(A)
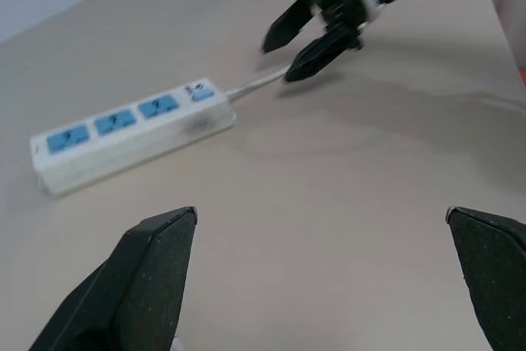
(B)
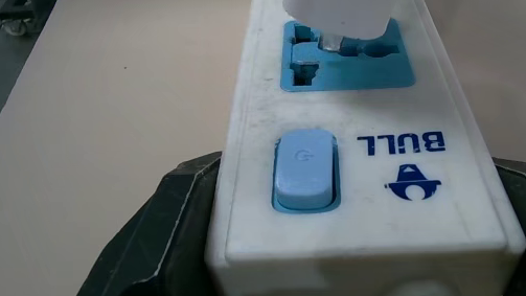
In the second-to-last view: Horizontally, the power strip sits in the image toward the left.
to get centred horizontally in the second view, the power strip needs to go left.
